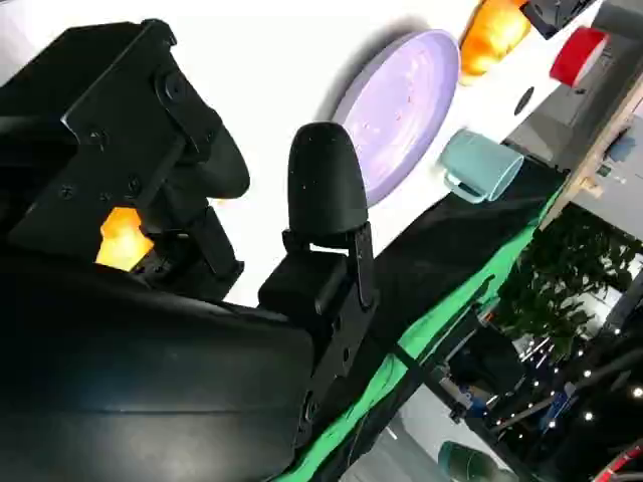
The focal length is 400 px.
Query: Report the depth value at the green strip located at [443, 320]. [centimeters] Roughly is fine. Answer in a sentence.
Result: In this image, the depth of the green strip located at [443, 320] is roughly 102 cm.
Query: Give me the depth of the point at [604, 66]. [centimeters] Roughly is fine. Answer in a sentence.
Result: Along the camera's viewing axis, the point at [604, 66] is 159 cm out.
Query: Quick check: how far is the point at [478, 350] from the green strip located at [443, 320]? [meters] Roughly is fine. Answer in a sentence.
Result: The direct distance between the point at [478, 350] and the green strip located at [443, 320] works out to 2.42 m.
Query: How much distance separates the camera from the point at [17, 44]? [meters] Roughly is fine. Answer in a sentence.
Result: The depth of the point at [17, 44] is 0.16 m.
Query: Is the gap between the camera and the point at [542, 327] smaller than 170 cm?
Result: no
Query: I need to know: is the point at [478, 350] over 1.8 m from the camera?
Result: yes
